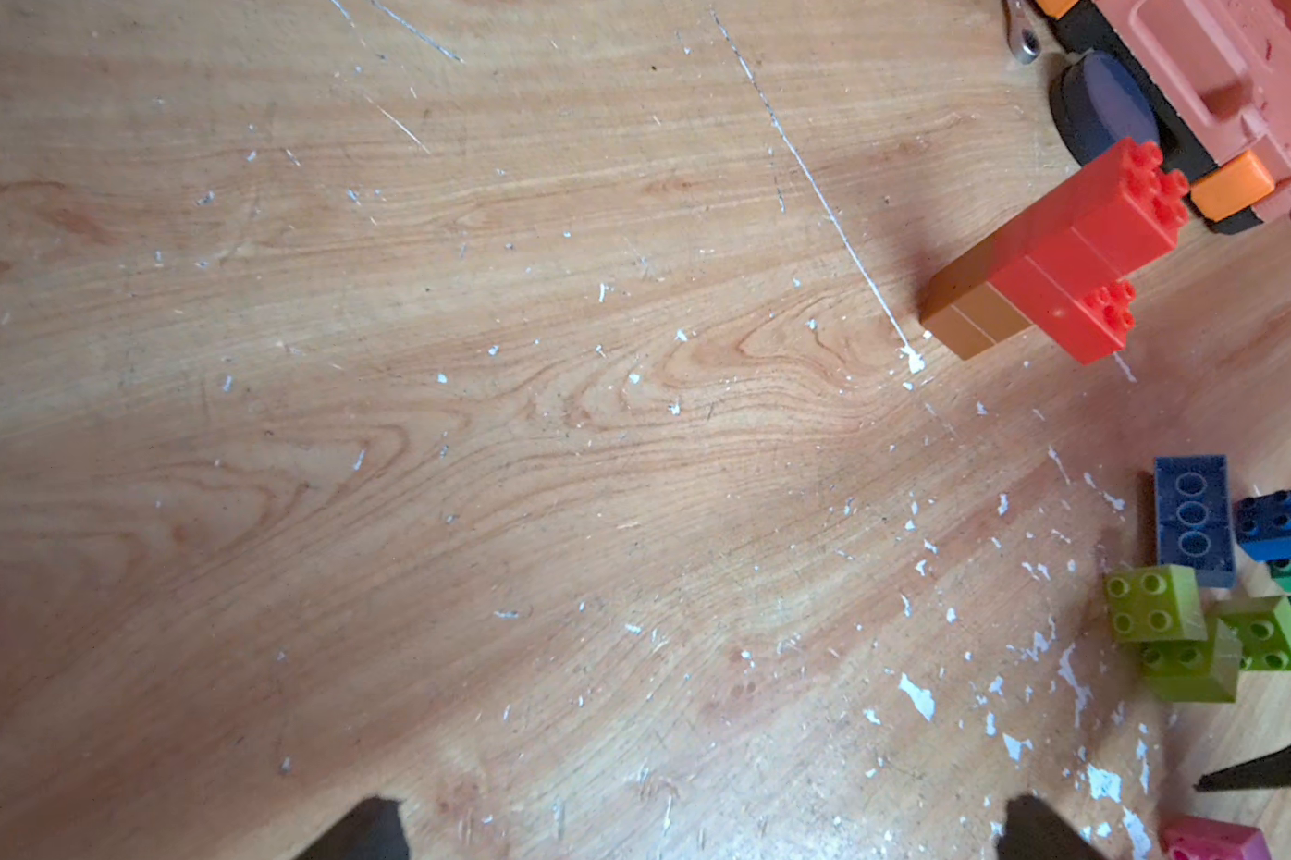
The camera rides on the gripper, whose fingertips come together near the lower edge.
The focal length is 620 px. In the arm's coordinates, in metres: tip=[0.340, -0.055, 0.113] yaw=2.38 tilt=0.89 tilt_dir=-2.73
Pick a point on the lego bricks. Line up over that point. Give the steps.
Lego bricks: pixel (1154, 602)
Spot straight below the gripper: (553, 769)
Gap right in the image ≈ 0.272 m
Gap up in the image ≈ 0.057 m
Image right, in the arm's axes = (cos(yaw), sin(yaw)) = (cos(2.38), sin(2.38)) = (-0.724, 0.690)
Image up, in the arm's axes = (-sin(yaw), cos(yaw)) = (-0.690, -0.724)
Move = gap right · image right + gap up · image up = 0.272 · (-0.724, 0.690) + 0.057 · (-0.690, -0.724) = (-0.236, 0.146) m
Goal = tip + move = (0.340, -0.055) + (-0.236, 0.146) = (0.104, 0.091) m
Distance to move = √((-0.236)² + 0.146²) = 0.278 m
Already lined up (within 0.02 m)? 0.278 ≥ 0.02, so no
